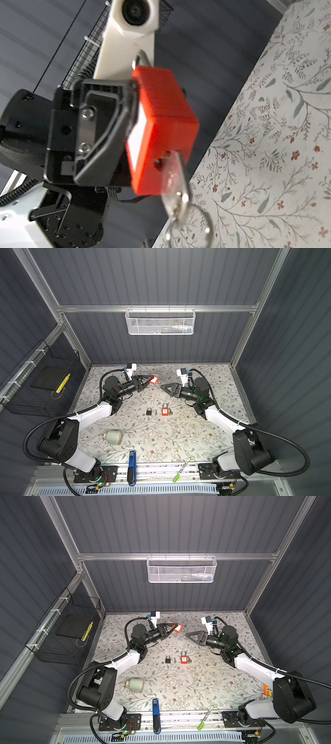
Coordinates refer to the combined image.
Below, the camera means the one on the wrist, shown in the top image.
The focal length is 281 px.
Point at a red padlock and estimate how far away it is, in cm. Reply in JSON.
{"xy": [162, 128], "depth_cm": 10.7}
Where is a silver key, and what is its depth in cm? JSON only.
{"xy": [176, 186], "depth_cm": 10.6}
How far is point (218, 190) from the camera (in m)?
0.599
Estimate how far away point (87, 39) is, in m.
0.647
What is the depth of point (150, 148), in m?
0.110
